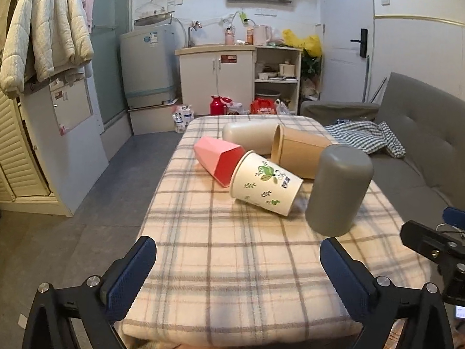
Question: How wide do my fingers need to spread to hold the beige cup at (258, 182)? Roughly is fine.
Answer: 6cm

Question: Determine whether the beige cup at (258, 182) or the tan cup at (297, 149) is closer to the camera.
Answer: the beige cup

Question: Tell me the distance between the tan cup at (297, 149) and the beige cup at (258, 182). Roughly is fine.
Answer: 9cm

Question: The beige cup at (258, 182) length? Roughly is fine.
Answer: 8cm

